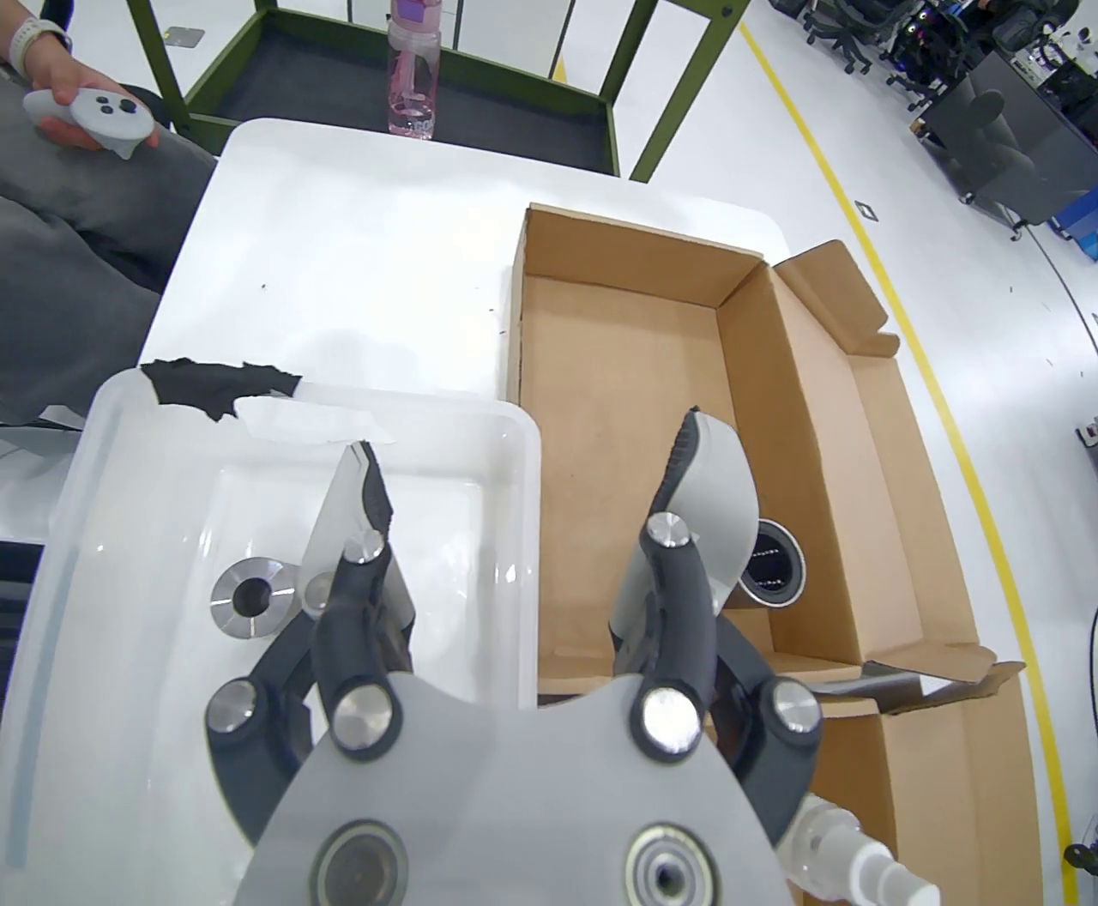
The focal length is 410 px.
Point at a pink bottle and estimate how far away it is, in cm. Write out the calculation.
Position in the image: (410, 68)
Endpoints: (389, 68), (439, 70)
Apparent size = sqrt((439 - 389)^2 + (70 - 68)^2) = 50 px
Actual size: about 7.4 cm
Distance from the camera = focal length * actual size / apparent size = 410 * 7.4 / 50 = 60.7 cm
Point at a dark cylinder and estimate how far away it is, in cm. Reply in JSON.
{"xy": [772, 569], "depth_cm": 24.9}
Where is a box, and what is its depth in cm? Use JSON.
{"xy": [617, 359], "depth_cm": 35.5}
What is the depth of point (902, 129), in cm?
254.2
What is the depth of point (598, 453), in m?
0.319
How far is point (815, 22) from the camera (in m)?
2.752
